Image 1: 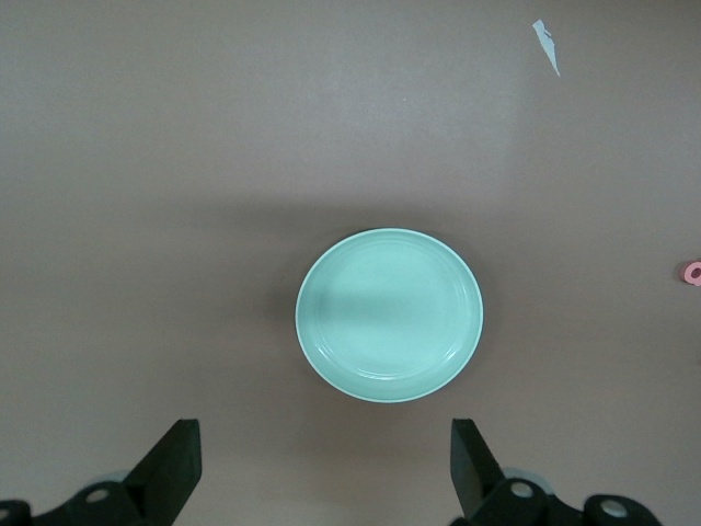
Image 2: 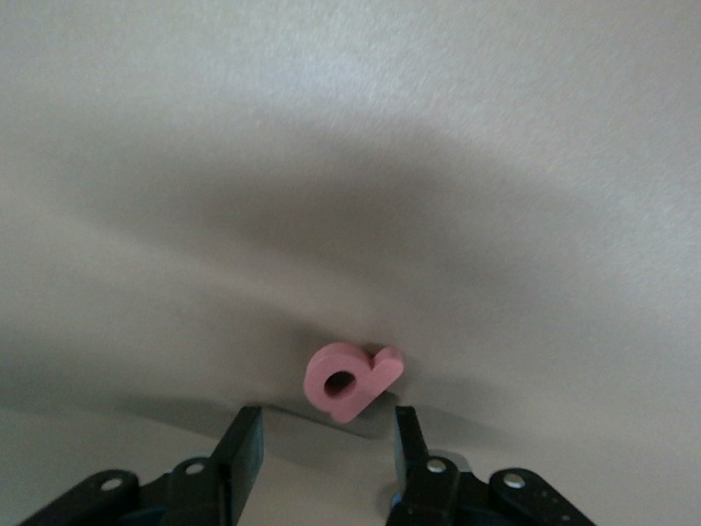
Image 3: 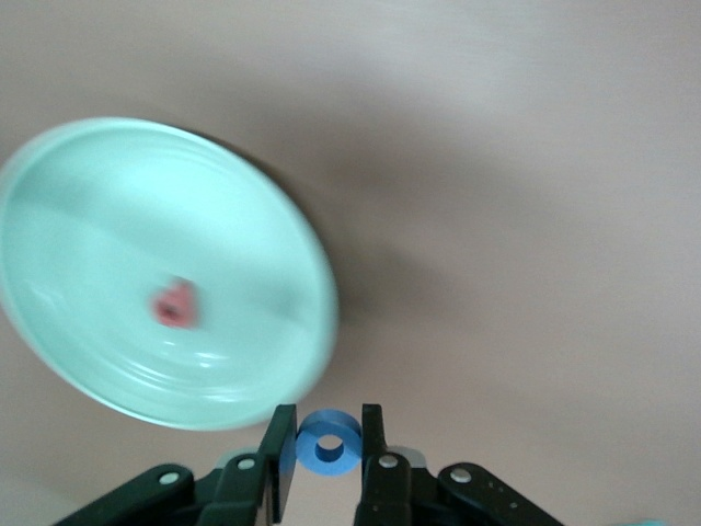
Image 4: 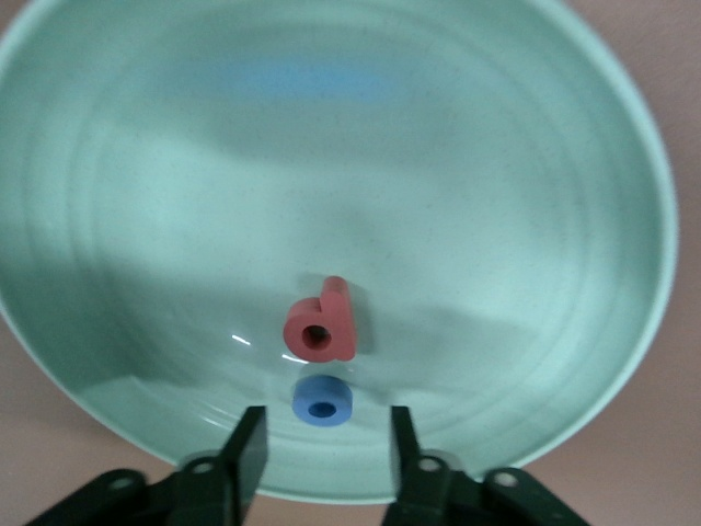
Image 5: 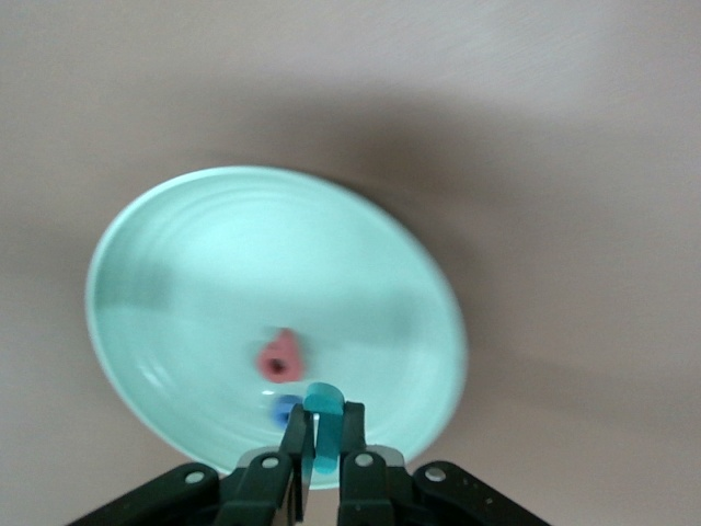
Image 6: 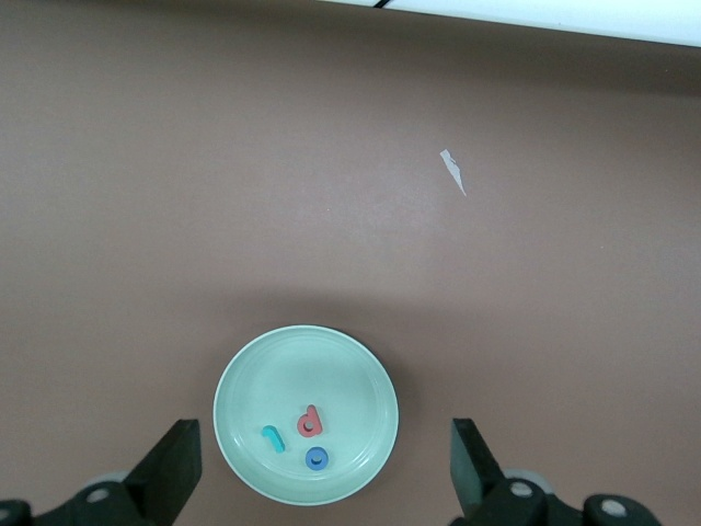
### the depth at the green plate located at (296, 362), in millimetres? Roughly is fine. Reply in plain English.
The camera is separated from the green plate located at (296, 362) by 469 mm.

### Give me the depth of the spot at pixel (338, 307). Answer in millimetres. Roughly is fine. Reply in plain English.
Relative to the camera, the spot at pixel (338, 307) sits at a depth of 470 mm.

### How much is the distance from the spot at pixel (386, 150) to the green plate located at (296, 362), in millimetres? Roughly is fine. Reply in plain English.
The 3D distance between the spot at pixel (386, 150) and the green plate located at (296, 362) comes to 251 mm.

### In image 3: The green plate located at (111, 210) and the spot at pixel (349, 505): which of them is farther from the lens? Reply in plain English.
Checking the green plate located at (111, 210) against the spot at pixel (349, 505), the farther from the camera turns out to be the spot at pixel (349, 505).

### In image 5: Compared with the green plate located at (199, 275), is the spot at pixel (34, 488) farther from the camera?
yes

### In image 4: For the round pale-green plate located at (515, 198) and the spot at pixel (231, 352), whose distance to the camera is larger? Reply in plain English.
Of the round pale-green plate located at (515, 198) and the spot at pixel (231, 352), the one with the larger depth is the spot at pixel (231, 352).

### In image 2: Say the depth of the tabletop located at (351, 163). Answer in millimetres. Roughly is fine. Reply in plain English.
The distance from the camera to the tabletop located at (351, 163) is 129 mm.

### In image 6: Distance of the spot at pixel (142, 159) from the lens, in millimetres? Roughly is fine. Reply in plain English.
The distance from the camera to the spot at pixel (142, 159) is 465 mm.

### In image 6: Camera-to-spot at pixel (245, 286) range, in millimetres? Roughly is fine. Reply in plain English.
The spot at pixel (245, 286) appears at a camera distance of 471 mm.

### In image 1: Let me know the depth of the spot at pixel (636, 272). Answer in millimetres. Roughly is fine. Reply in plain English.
The depth of the spot at pixel (636, 272) is 457 mm.

